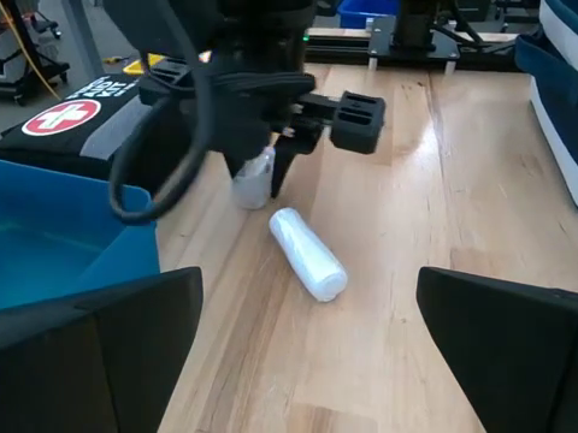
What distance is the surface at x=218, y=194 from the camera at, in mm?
about 357 mm

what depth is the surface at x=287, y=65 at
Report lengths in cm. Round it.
about 26 cm

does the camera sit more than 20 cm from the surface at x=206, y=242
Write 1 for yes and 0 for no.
1

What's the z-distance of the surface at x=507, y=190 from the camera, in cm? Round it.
about 35 cm

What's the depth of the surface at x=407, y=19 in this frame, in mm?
about 546 mm

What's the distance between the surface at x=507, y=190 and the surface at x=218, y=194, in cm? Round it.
about 26 cm

